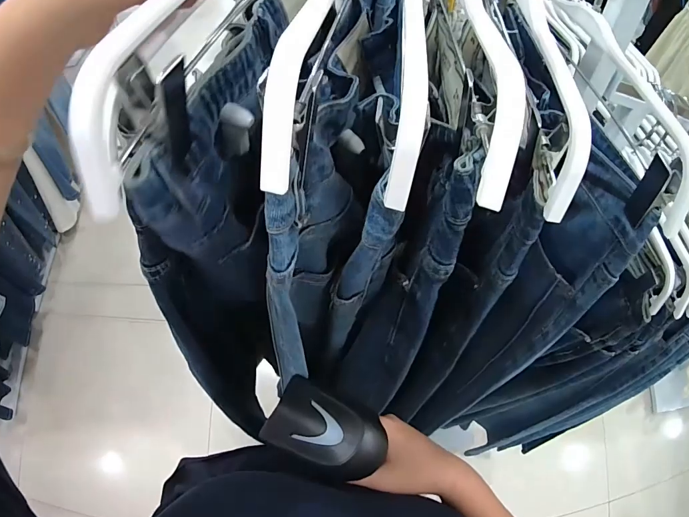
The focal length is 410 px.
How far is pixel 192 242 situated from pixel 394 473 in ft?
0.815

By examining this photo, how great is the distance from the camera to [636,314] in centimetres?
38.3

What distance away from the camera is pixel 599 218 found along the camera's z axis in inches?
10.92

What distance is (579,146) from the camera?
195 millimetres

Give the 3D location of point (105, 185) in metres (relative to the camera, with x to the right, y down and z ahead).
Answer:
(-0.090, -0.029, 0.136)

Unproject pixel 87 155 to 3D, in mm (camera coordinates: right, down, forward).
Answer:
(-91, -39, 123)

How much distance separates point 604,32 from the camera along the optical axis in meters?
0.243

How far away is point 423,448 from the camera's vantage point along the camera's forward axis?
1.084 feet

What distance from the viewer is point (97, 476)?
1.031m

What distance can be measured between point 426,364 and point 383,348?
94mm

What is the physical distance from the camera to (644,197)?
230mm

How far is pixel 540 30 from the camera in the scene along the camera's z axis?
0.234 metres

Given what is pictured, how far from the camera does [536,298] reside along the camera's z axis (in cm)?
37.8

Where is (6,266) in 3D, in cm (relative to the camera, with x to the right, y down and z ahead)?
(-107.1, 0.9, 97.5)
